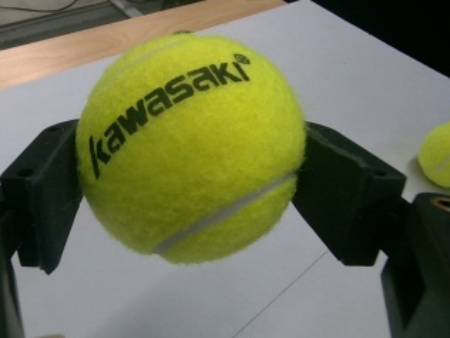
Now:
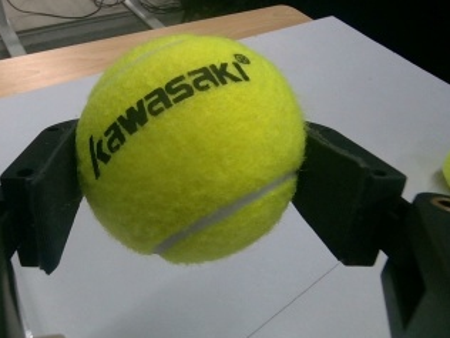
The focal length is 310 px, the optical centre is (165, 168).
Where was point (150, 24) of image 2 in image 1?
[128, 14]
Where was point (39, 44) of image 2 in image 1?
[14, 41]
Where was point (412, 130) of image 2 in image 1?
[388, 116]
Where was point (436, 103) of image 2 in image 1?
[412, 86]
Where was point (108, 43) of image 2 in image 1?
[70, 39]
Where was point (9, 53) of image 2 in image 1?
out of view
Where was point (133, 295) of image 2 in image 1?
[86, 319]
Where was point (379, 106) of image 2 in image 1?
[354, 92]
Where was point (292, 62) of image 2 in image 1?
[264, 49]
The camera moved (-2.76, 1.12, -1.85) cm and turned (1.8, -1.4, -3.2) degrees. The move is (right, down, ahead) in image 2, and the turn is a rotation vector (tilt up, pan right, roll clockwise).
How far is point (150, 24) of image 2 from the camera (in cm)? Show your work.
Same point in image 1: (128, 14)
Lens distortion: small
Without the rotation = (128, 14) rotated by (-1.8, 1.4, 3.2) degrees = (144, 25)
Disparity in x = 144 - 150 = -6 px, too small to triangulate
Depth by eye ≈ 179.5 cm
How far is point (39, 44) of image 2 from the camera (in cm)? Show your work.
Same point in image 1: (14, 41)
Lens distortion: small
Without the rotation = (14, 41) rotated by (-1.8, 1.4, 3.2) degrees = (32, 46)
Disparity in x = 32 - 39 = -7 px, too small to triangulate
Depth by eye ≈ 158.1 cm
